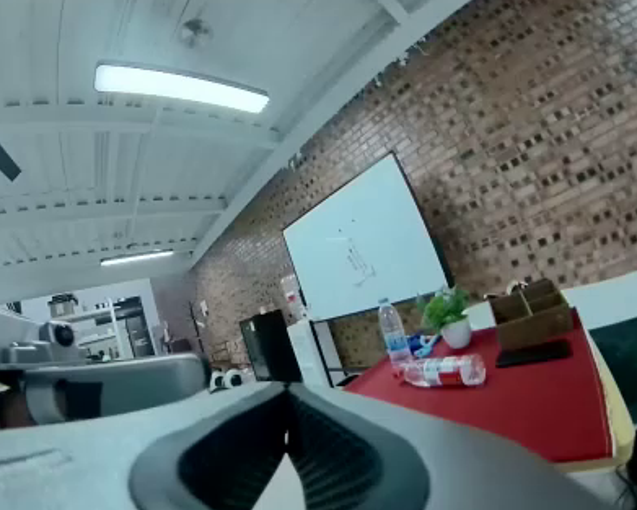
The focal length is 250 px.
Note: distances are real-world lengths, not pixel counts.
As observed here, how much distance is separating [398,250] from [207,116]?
2.107 meters

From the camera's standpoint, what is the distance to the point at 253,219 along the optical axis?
10.222ft

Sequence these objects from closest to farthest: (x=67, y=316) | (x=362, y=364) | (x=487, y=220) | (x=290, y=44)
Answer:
(x=487, y=220) → (x=290, y=44) → (x=362, y=364) → (x=67, y=316)

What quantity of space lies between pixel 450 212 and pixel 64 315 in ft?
16.746

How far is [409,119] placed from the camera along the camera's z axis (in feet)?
5.444

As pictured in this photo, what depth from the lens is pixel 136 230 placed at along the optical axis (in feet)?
10.993

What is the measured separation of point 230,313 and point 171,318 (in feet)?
6.488

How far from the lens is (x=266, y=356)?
265.4 centimetres

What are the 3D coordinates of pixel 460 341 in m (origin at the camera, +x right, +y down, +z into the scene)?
(0.435, 0.257, 0.682)

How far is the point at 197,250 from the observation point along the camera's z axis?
180.27 inches

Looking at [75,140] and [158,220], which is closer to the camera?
[75,140]

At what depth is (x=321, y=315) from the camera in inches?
80.42

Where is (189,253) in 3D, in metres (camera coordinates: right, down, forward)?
(-2.784, -0.047, 4.883)

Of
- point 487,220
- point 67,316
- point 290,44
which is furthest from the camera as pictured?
point 67,316

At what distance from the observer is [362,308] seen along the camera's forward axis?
1.772 metres

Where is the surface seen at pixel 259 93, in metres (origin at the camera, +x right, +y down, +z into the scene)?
(-0.410, -1.209, 1.613)

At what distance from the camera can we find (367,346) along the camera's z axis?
2153 mm

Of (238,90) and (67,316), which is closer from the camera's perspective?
(238,90)

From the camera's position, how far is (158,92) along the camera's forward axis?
3.966 feet

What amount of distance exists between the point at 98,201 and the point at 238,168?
1.889 meters

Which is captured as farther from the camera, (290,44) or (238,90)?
(290,44)

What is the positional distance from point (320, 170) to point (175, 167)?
1.722 metres

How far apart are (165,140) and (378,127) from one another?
2037mm
